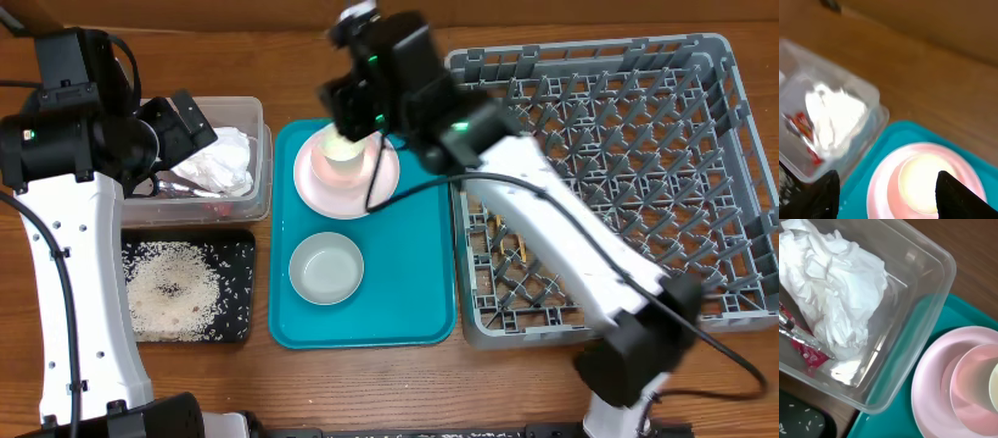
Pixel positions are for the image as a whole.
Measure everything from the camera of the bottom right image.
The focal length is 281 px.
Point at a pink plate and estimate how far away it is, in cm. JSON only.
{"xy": [929, 395], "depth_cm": 38.1}
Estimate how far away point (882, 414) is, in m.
0.378
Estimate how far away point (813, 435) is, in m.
0.359
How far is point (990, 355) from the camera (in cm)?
35.3
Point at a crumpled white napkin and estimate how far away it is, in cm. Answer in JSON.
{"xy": [830, 283], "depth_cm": 32.0}
